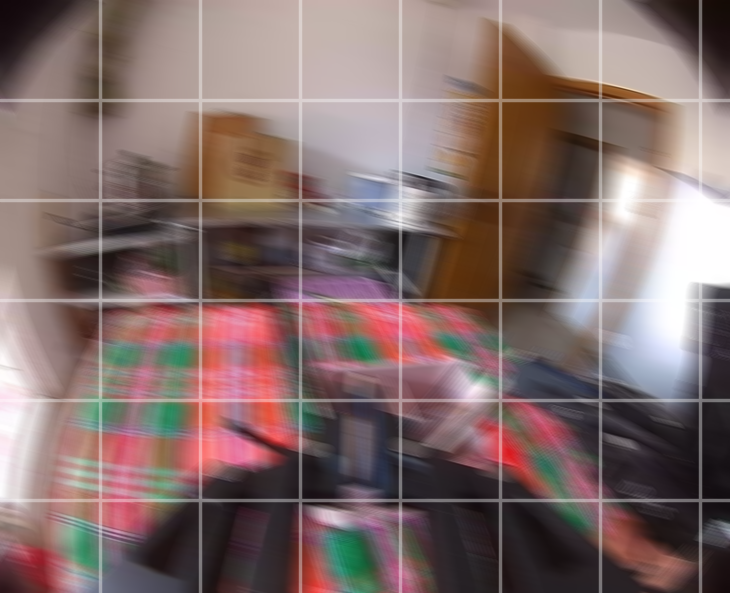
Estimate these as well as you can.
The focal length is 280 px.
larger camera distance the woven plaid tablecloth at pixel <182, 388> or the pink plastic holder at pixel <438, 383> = the woven plaid tablecloth
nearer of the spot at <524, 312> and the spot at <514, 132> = the spot at <514, 132>
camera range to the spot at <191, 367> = 14 inches
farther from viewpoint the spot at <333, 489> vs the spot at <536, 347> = the spot at <536, 347>
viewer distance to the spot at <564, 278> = 125 inches
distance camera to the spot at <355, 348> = 18 inches
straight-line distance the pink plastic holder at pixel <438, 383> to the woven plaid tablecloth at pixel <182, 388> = 13 inches
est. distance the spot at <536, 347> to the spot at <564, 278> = 80 inches
